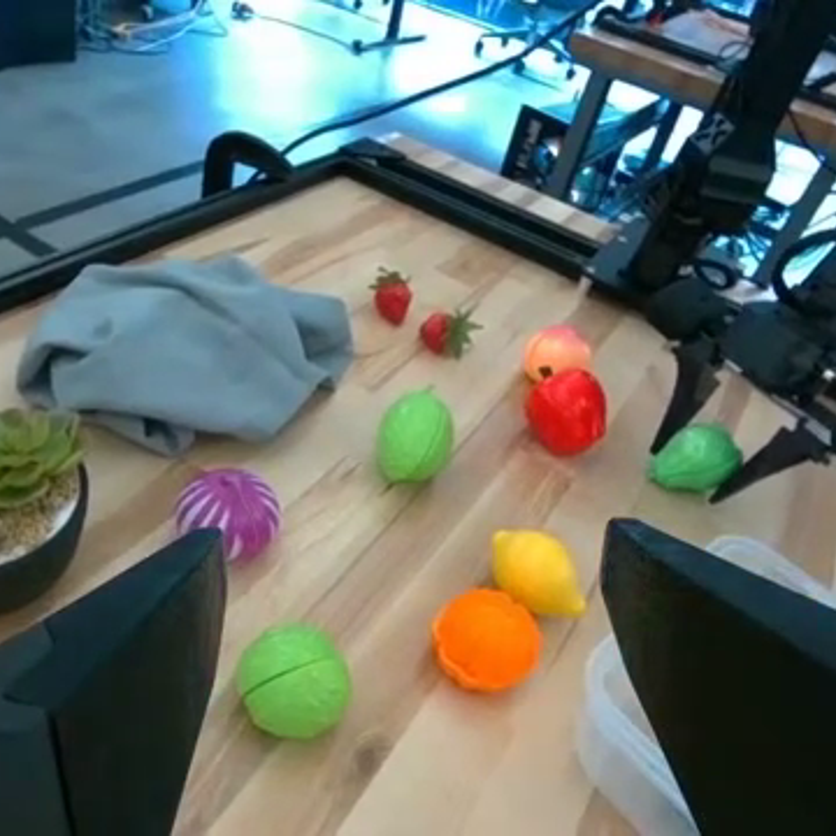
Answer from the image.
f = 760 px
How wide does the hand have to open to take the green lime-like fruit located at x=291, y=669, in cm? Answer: Approximately 4.7 centimetres.
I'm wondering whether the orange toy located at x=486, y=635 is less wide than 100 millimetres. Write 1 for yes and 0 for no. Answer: 1
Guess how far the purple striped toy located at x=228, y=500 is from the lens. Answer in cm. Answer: Approximately 39.9 centimetres.
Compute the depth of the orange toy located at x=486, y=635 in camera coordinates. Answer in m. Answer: Approximately 0.373 metres.
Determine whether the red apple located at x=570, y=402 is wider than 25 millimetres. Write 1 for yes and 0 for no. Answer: 1
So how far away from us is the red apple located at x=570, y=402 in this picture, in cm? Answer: Approximately 52.4 centimetres.
